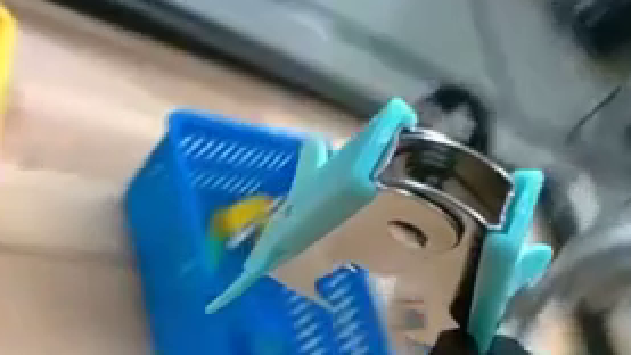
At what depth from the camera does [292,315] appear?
1.329ft

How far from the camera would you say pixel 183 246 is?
336 mm

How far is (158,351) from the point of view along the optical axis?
0.34 m

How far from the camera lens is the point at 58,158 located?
0.35 meters

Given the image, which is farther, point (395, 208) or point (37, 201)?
point (37, 201)

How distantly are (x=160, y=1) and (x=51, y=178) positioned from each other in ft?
0.46

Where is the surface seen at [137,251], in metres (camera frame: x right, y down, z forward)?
(-0.082, 0.036, 0.358)

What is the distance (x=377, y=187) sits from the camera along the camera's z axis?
0.11m

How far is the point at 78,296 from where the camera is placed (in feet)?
1.08

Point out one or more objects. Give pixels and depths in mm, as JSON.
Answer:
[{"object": "small teal staple remover", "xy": [402, 212], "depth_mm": 107}]

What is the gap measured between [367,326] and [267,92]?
0.17 m

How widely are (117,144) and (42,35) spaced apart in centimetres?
5.9

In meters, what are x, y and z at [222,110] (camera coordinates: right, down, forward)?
(-0.052, -0.038, 0.443)

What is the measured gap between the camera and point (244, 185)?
15.99 inches

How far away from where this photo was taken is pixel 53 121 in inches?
13.97

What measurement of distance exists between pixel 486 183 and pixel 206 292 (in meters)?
0.23
